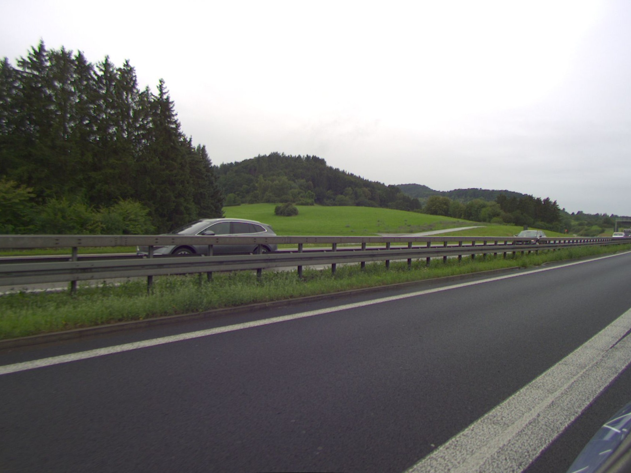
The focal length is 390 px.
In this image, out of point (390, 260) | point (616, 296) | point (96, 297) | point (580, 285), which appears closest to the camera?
point (96, 297)

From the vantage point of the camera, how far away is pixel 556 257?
22235mm

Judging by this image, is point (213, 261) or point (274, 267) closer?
point (213, 261)

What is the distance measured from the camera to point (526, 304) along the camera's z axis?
8.56m

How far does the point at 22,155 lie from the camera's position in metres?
40.9

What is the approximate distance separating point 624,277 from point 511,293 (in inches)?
287

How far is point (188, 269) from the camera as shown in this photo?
7702 mm

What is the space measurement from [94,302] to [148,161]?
41192 mm

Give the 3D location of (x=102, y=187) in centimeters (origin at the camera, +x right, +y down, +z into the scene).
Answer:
(-2189, -484, 3947)

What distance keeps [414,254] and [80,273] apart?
400 inches

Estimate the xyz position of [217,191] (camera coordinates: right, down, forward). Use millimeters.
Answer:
(-19304, -8525, 76138)

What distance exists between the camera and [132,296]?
7.09 metres

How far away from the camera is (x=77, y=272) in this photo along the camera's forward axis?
6347 mm

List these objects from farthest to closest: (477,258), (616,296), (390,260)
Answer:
(477,258), (390,260), (616,296)

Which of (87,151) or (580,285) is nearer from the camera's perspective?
(580,285)

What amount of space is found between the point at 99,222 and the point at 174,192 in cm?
1765

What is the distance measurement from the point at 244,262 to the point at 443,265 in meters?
9.33

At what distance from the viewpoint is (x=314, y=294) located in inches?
351

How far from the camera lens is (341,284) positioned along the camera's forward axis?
991 cm

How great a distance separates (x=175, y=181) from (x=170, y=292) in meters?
41.2

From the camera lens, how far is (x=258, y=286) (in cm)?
877

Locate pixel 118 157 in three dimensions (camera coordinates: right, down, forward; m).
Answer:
(-21.06, -8.14, 40.89)

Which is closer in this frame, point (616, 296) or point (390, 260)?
point (616, 296)
